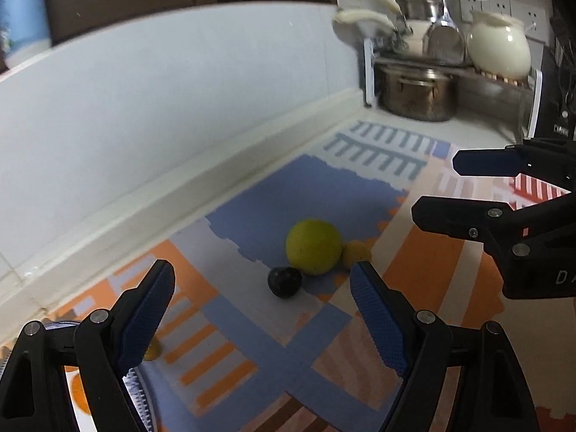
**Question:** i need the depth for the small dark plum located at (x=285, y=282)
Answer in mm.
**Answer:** Roughly 203 mm from the viewpoint.

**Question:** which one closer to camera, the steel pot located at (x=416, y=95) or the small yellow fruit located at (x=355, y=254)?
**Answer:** The small yellow fruit is nearer.

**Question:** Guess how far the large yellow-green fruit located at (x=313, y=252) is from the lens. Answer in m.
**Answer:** I'd estimate 0.203 m.

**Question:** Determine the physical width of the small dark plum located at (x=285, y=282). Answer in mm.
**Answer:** Maybe 29 mm.

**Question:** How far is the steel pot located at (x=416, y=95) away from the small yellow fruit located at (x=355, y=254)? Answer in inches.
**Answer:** Looks like 16.5 in.

